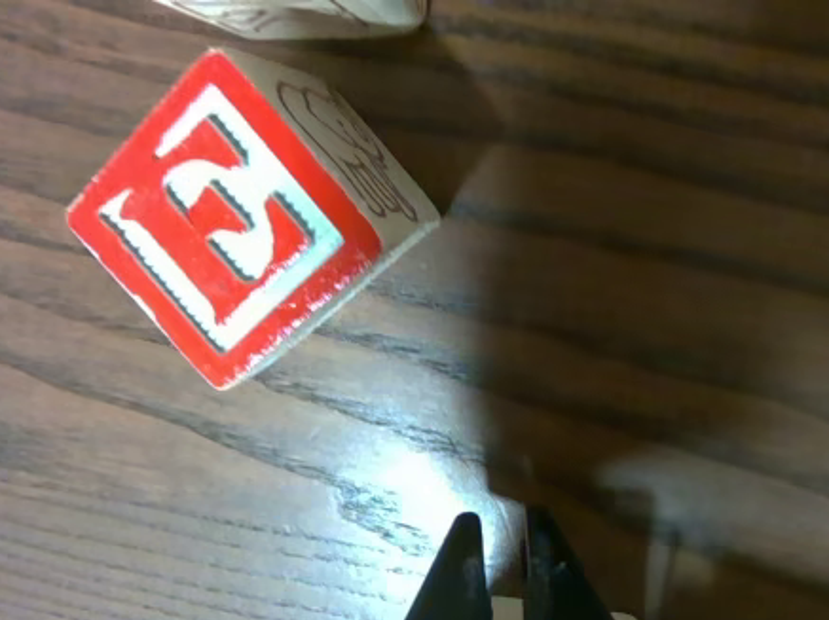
estimated depth of the wooden block at pixel (507, 607) (millimetres): 113
vertical aim offset for the wooden block at pixel (507, 607), gripper frame (millimetres; count down as positive): 21
